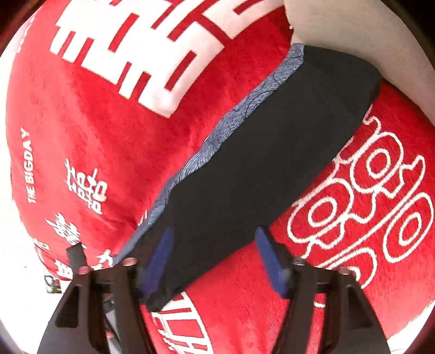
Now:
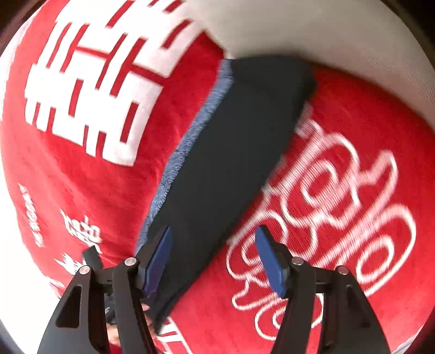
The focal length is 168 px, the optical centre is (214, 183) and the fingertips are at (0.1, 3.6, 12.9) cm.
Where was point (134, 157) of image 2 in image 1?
[174, 108]
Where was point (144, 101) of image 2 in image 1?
[202, 54]
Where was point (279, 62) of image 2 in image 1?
[354, 62]
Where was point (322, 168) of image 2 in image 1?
[381, 152]
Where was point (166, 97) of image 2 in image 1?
[225, 57]
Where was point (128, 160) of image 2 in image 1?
[165, 110]
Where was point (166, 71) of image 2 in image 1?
[232, 33]
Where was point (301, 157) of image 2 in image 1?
[366, 140]
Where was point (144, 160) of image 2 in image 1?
[182, 115]
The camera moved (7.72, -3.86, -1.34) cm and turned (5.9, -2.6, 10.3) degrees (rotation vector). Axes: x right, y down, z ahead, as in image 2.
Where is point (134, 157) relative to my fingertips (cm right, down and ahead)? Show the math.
Match in image 1: (174, 108)
Lens distortion: too large to triangulate
Estimated depth ≈ 30.1 cm
Right of the camera ≈ -15.8 cm
Down from the camera ≈ -5.2 cm
From the fingertips = (right, down, depth) - fingertips = (-15.8, -5.2, 30.1) - (0.1, 3.6, 12.9) = (-15.9, -8.8, 17.2) cm
Would the fingertips close on that exact spot? no
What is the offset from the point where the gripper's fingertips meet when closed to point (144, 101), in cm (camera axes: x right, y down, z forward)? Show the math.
Match in image 1: (202, 54)
Lens distortion: too large to triangulate
Estimated depth ≈ 24.5 cm
Right of the camera ≈ -12.1 cm
Down from the camera ≈ -14.1 cm
From the fingertips = (right, down, depth) - fingertips = (-12.1, -14.1, 24.5) - (0.1, 3.6, 12.9) = (-12.2, -17.7, 11.6) cm
Would the fingertips close on that exact spot? no
